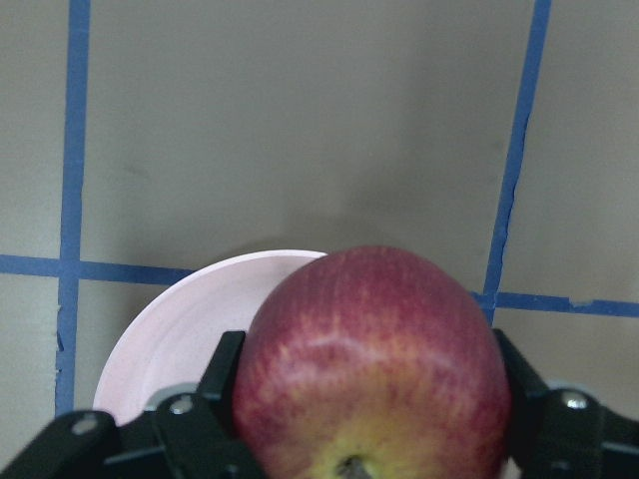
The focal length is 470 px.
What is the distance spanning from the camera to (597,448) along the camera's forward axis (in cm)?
8.9

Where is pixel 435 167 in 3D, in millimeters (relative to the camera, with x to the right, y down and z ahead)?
(62, -40, 267)

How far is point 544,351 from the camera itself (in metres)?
0.297

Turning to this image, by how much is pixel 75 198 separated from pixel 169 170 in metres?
0.050

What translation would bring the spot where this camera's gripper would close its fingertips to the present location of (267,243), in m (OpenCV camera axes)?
(-0.045, -0.035, 0.102)

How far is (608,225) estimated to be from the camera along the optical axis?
289mm

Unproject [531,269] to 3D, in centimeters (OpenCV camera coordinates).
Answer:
(12.5, 2.0, 28.6)

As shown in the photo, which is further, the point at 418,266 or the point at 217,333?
the point at 217,333

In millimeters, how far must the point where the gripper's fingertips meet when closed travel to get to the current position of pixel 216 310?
119

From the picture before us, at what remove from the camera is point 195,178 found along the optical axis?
0.822 feet

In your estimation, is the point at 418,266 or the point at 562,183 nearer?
the point at 418,266

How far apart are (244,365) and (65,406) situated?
200 millimetres

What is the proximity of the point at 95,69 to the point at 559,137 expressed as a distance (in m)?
0.258

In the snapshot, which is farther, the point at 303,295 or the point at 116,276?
the point at 116,276

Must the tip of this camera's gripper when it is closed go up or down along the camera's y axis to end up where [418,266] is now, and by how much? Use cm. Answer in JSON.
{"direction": "up", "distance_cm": 3.1}

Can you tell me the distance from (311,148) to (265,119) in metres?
0.029

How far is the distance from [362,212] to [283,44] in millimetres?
99

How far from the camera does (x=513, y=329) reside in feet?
0.957

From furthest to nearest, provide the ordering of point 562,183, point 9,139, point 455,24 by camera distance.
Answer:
point 562,183
point 455,24
point 9,139

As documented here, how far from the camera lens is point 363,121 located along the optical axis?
257mm

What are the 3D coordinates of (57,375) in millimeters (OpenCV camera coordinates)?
(-150, 77, 258)

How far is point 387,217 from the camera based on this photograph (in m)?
0.268

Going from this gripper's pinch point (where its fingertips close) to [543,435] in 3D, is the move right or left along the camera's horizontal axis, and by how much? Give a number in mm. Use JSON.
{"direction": "right", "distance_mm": 31}

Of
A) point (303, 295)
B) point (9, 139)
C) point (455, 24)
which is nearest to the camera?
point (303, 295)

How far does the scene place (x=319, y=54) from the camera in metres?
0.248

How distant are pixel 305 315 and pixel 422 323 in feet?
0.090

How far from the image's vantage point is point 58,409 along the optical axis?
0.856 ft
